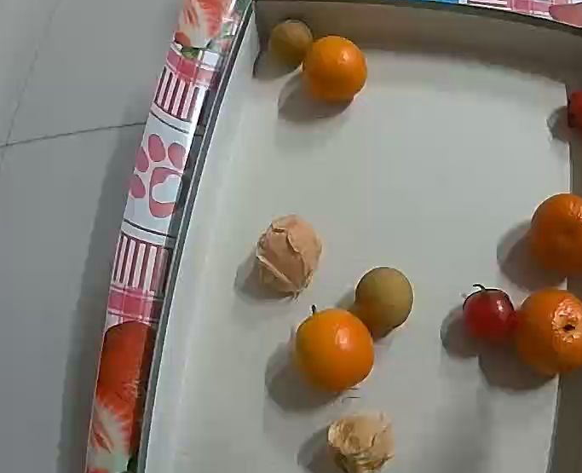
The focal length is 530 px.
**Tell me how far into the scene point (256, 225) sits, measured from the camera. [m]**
0.273 m

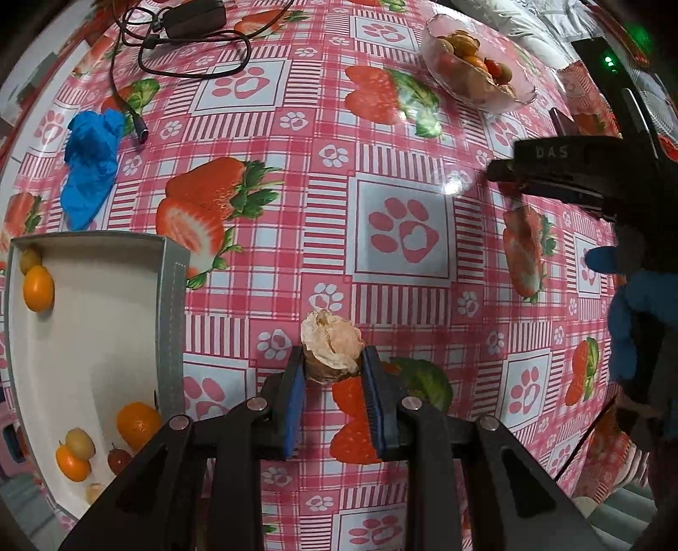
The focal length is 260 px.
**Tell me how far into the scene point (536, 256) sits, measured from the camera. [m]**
0.175 m

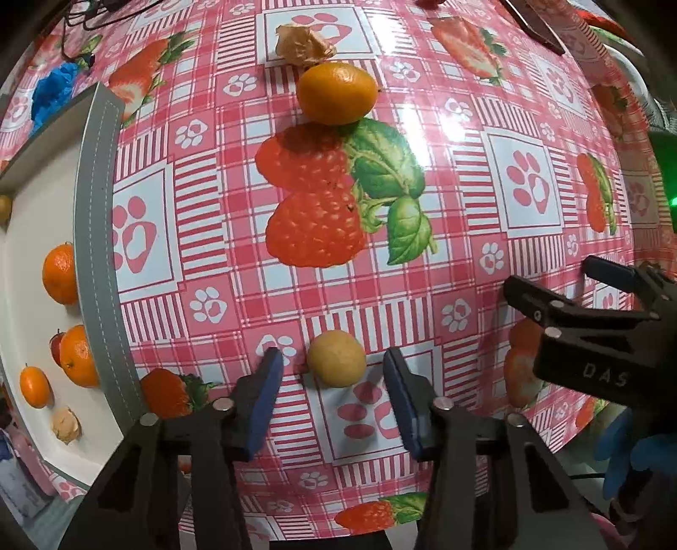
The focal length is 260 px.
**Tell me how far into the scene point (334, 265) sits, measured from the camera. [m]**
0.121 m

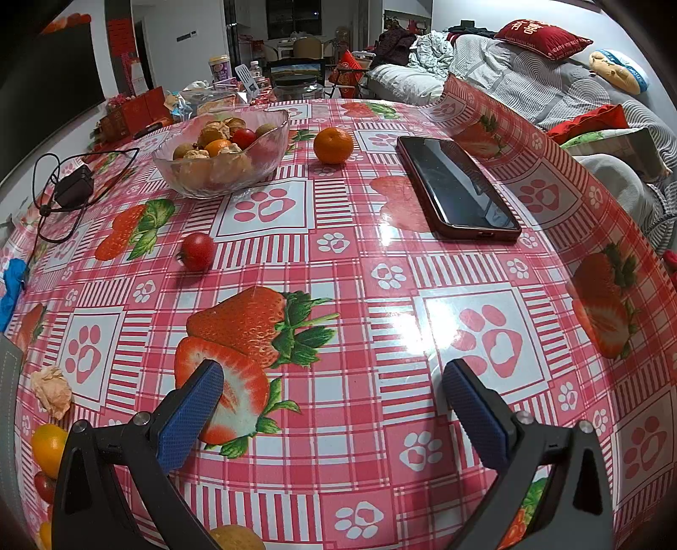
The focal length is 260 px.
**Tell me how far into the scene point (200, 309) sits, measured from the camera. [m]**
0.132 m

